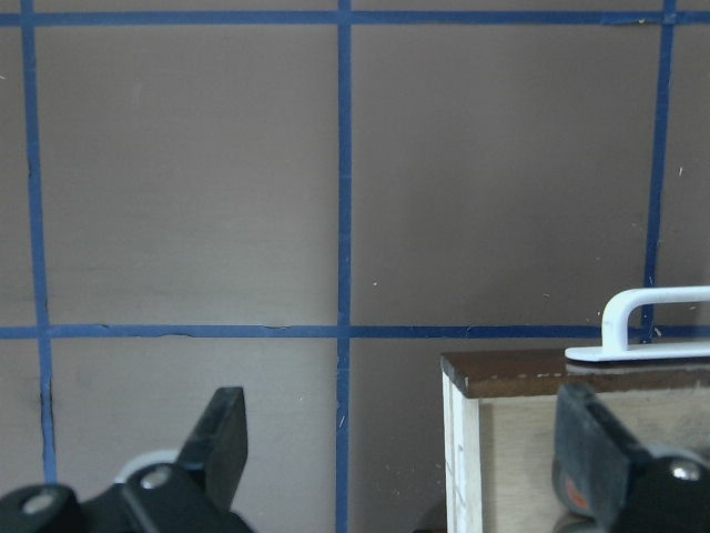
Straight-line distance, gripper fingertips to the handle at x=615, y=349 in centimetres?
14.9
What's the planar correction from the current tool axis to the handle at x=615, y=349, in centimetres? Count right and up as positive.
(11.1, -2.3)
